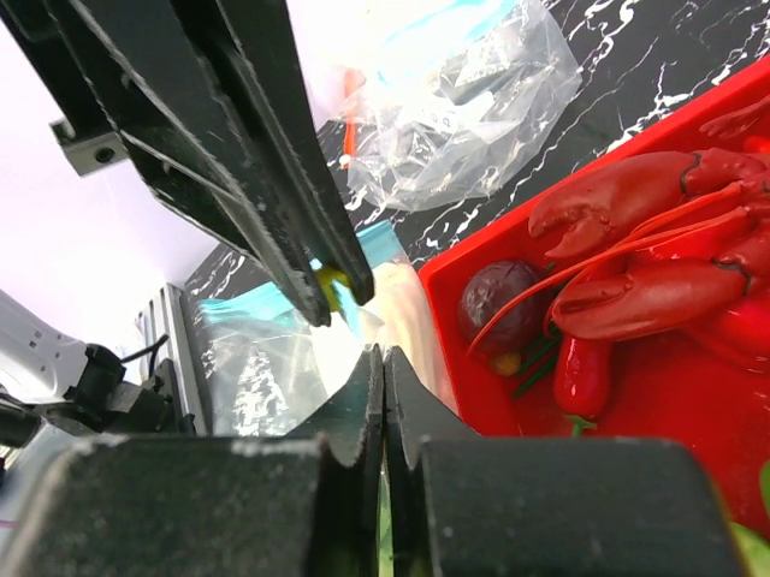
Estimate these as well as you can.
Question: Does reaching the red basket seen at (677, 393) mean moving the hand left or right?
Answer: Right, judging by the image.

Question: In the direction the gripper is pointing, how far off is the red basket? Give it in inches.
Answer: About 1.7 inches along the axis.

